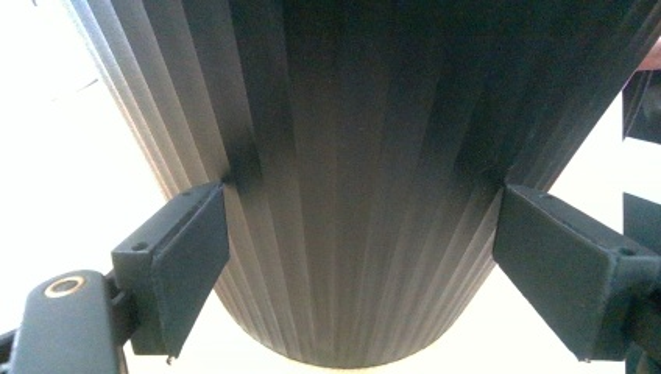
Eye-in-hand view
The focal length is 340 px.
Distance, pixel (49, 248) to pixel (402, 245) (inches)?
Looks like 11.0 in.

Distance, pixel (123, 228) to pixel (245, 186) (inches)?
Looks like 9.0 in.

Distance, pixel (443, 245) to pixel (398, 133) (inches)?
Looks like 2.1 in.

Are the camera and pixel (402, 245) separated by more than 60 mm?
Yes.

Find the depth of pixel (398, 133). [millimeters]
It's 79 mm away.

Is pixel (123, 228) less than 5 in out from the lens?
No.

